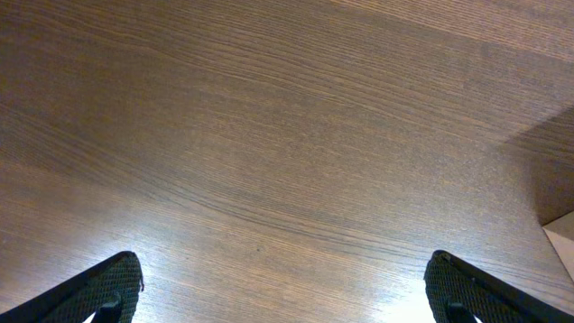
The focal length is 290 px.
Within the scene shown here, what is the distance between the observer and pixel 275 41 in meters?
0.331

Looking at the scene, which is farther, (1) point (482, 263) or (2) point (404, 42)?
(1) point (482, 263)

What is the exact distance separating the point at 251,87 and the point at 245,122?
4.0 centimetres

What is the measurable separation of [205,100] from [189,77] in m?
0.033

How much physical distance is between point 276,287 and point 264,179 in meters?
0.140

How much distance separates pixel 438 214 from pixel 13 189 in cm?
53.5

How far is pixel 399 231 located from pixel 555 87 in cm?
23.0

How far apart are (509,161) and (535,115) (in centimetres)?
5.7

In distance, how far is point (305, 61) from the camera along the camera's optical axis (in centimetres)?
33.1

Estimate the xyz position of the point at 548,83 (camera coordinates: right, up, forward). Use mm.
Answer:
(285, 85, 316)

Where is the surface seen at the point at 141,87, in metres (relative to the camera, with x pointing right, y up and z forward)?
(-0.174, 0.088, 0.348)

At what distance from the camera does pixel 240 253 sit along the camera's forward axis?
0.367 metres

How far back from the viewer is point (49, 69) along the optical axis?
0.354 m

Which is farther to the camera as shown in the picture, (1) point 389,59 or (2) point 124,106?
(2) point 124,106

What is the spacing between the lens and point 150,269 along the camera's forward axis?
379 mm

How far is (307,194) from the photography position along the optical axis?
1.152 ft

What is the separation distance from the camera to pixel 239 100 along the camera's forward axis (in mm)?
342

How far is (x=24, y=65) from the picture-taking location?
0.355m

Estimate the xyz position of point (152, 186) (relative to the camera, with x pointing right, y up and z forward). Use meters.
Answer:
(-0.168, -0.031, 0.364)

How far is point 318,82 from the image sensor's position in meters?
0.333

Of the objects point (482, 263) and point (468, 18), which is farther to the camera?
point (482, 263)
